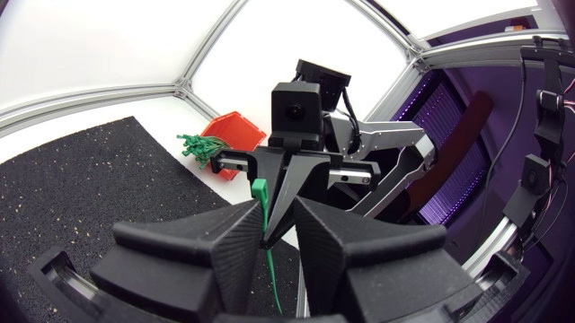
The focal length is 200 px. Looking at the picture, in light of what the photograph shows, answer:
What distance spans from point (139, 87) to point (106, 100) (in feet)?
0.50

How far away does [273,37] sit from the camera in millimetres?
719

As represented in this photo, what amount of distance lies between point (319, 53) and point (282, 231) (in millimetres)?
742

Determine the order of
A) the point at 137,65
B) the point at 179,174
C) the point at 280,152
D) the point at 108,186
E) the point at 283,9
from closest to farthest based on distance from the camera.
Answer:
the point at 280,152 → the point at 108,186 → the point at 179,174 → the point at 137,65 → the point at 283,9

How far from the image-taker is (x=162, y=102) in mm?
652

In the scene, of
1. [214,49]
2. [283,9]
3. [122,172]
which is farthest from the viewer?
[214,49]

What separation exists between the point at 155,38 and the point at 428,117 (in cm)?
299.3

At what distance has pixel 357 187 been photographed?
147.2cm

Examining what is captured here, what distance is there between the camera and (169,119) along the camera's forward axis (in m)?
0.60

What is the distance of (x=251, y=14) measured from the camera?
27.52 inches

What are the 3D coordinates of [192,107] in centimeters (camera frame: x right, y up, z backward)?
(-36.4, 16.5, -79.4)

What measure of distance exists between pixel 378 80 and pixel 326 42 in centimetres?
25.6

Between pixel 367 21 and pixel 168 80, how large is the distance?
33.10 inches

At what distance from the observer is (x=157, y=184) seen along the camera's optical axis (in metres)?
0.36

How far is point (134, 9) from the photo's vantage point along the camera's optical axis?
32.2 cm

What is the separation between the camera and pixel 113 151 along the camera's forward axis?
0.33 m

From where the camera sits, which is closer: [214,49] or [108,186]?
[108,186]

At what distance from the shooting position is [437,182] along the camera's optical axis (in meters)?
1.76

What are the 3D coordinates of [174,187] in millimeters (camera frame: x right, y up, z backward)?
(-225, -90, -393)

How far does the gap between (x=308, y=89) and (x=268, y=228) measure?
0.12 meters

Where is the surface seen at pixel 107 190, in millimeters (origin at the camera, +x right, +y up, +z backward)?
(-301, -78, -257)

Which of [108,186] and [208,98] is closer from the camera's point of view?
[108,186]

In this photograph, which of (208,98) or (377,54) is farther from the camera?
(208,98)
